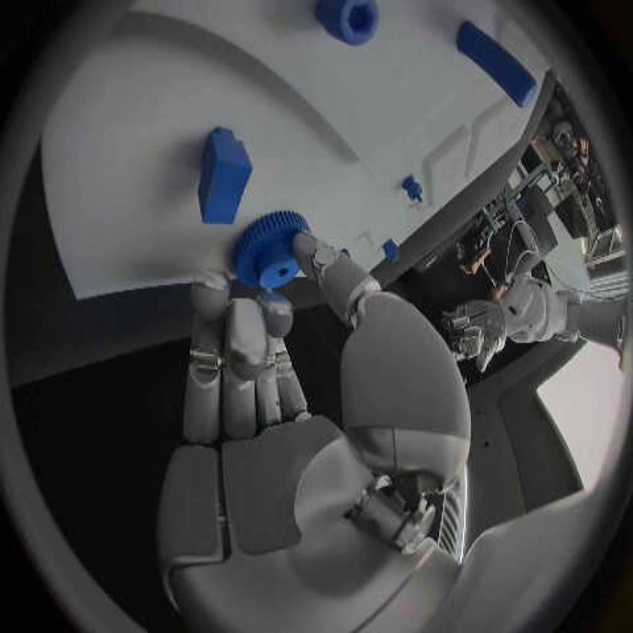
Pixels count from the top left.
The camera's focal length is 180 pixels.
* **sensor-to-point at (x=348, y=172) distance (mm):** 103
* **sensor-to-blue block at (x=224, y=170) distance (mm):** 43
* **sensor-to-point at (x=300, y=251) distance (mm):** 104
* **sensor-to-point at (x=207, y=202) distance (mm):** 49
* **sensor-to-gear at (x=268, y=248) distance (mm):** 111
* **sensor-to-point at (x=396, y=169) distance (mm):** 117
